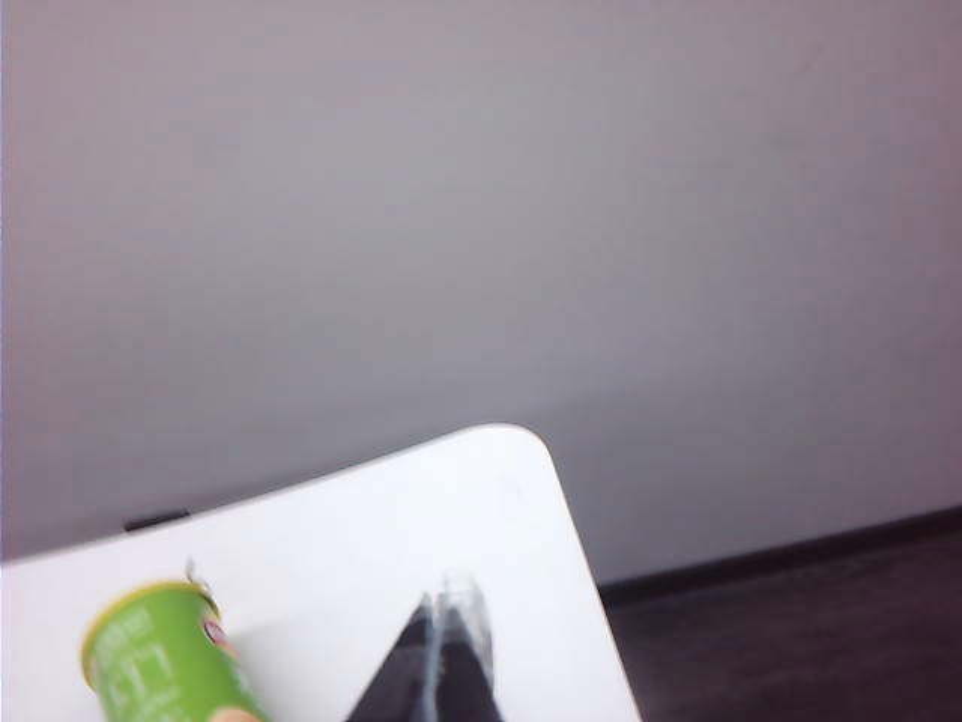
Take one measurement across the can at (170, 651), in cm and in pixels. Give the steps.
Real size ~ 7.9 cm
Edge pixels: (81, 651), (233, 651)
Size in the image = 233 - 81 = 152 px
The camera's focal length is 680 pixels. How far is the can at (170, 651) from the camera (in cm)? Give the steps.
Depth = focal length * real size / size in the image = 680 * 7.9 / 152 = 35.3 cm
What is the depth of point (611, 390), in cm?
93.8
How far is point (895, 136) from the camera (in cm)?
78.7
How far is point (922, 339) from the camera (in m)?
0.968
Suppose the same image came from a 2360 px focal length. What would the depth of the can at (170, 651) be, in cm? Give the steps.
Depth = focal length * real size / size in the image = 2360 * 7.9 / 152 = 122.7 cm
